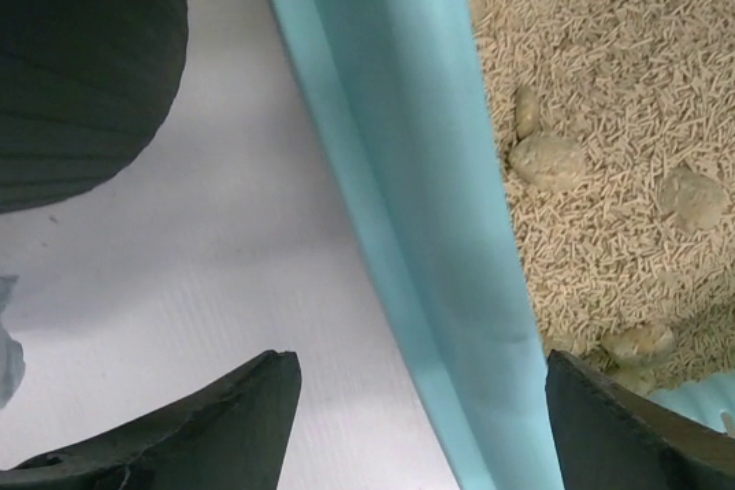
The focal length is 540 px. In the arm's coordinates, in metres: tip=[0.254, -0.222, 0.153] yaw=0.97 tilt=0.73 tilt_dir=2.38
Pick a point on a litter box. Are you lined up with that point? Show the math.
Litter box: pixel (377, 30)
Going straight down, the gripper lands at: (404, 329)
Error right in the image ~ -0.011 m
Error up in the image ~ 0.087 m
Image right, in the arm's axes = (cos(yaw), sin(yaw)) = (cos(0.97), sin(0.97)) = (0.565, 0.825)
Image up, in the arm's axes = (-sin(yaw), cos(yaw)) = (-0.825, 0.565)
Move = error right * image right + error up * image up = -0.011 * (0.565, 0.825) + 0.087 * (-0.825, 0.565) = (-0.078, 0.040) m
New position = tip + move = (0.254, -0.222) + (-0.078, 0.040) = (0.176, -0.182) m
Distance to move = sqrt((-0.078)**2 + 0.040**2) = 0.088 m
Lined up (within 0.02 m)? 0.088 >= 0.02, so no
